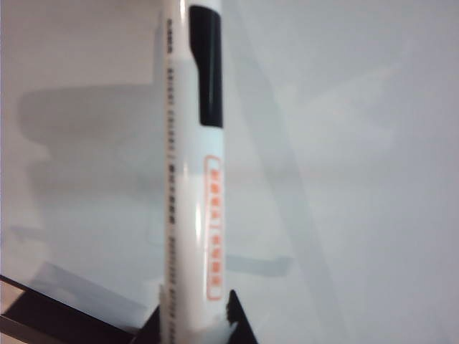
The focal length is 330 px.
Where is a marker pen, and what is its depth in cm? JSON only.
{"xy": [192, 180], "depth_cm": 8.5}
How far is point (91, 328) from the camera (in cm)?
39.4
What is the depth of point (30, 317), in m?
0.385
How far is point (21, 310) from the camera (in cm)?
38.6
